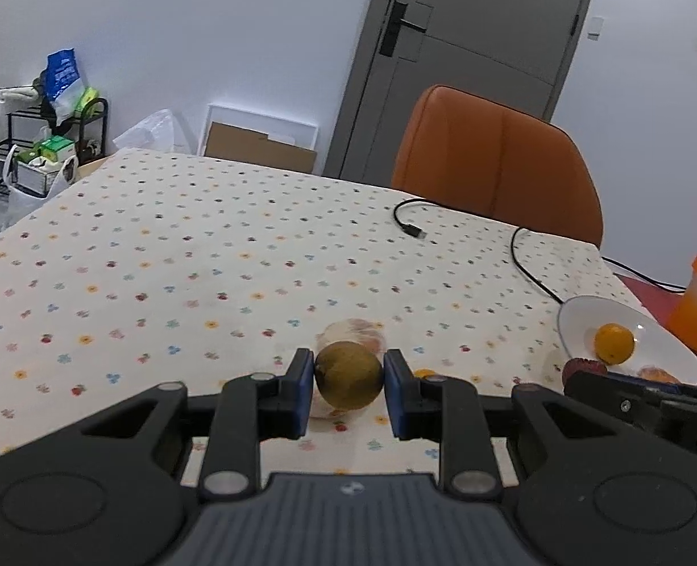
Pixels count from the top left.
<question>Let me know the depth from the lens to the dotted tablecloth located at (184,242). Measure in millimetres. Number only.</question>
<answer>328</answer>
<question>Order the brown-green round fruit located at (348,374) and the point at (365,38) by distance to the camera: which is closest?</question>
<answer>brown-green round fruit located at (348,374)</answer>
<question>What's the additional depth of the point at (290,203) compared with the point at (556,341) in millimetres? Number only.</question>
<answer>99</answer>
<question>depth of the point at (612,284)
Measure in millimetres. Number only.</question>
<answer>508</answer>
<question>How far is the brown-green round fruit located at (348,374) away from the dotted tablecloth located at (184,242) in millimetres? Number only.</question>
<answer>241</answer>
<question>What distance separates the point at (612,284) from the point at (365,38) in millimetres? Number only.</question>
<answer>1361</answer>
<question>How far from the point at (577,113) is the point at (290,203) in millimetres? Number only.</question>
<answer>1507</answer>
